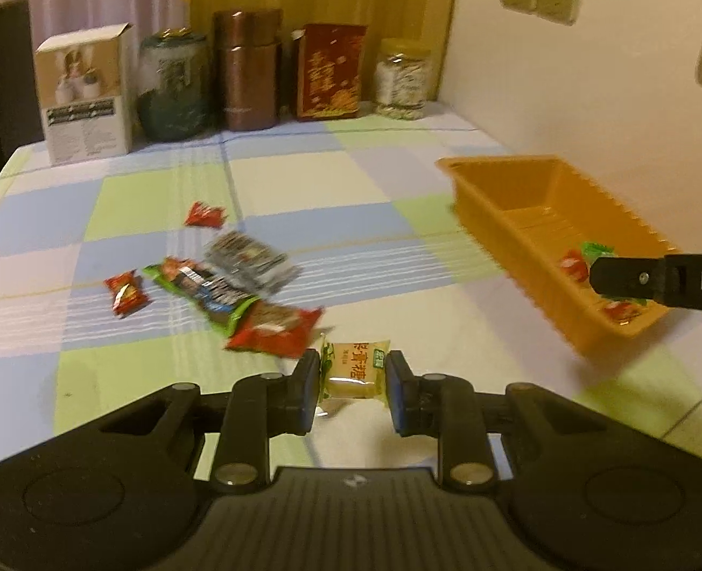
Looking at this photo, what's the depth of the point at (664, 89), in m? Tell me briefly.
Looks like 0.334 m.
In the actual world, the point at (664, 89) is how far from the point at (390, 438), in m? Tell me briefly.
It's about 0.497 m.
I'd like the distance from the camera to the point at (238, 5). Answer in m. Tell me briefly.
About 0.522 m from the camera.
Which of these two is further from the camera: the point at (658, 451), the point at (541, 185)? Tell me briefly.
The point at (541, 185), it's more distant.
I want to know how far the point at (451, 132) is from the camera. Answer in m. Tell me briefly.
Its depth is about 0.661 m.
